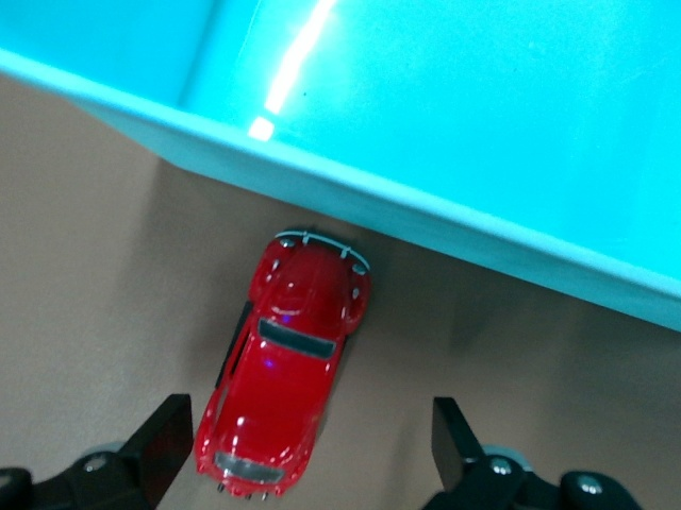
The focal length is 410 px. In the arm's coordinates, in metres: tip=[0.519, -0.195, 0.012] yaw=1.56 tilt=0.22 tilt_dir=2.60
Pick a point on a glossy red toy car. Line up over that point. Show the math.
Glossy red toy car: at (311, 286)
Spot straight below the gripper: (315, 406)
Gap right in the image ≈ -0.002 m
Gap up in the image ≈ 0.048 m
Image right, in the arm's axes = (cos(yaw), sin(yaw)) = (cos(1.56), sin(1.56)) = (0.011, 1.000)
Image up, in the arm's axes = (-sin(yaw), cos(yaw)) = (-1.000, 0.011)
Move = gap right × image right + gap up × image up = -0.002 × (0.011, 1.000) + 0.048 × (-1.000, 0.011) = (-0.048, -0.001) m
New position = tip + move = (0.519, -0.195) + (-0.048, -0.001) = (0.471, -0.196) m
Distance to move = √((-0.048)² + (-0.001)²) = 0.048 m
Already lined up (within 0.02 m)? 0.048 ≥ 0.02, so no
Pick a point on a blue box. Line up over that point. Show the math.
Blue box: at (500, 135)
Spot straight below the gripper: (315, 406)
Gap right in the image ≈ 0.093 m
Gap up in the image ≈ 0.120 m
Image right, in the arm's axes = (cos(yaw), sin(yaw)) = (cos(1.56), sin(1.56)) = (0.011, 1.000)
Image up, in the arm's axes = (-sin(yaw), cos(yaw)) = (-1.000, 0.011)
Move = gap right × image right + gap up × image up = 0.093 × (0.011, 1.000) + 0.120 × (-1.000, 0.011) = (-0.119, 0.094) m
New position = tip + move = (0.519, -0.195) + (-0.119, 0.094) = (0.400, -0.101) m
Distance to move = √((-0.119)² + 0.094²) = 0.152 m
Already lined up (within 0.02 m)? 0.152 ≥ 0.02, so no
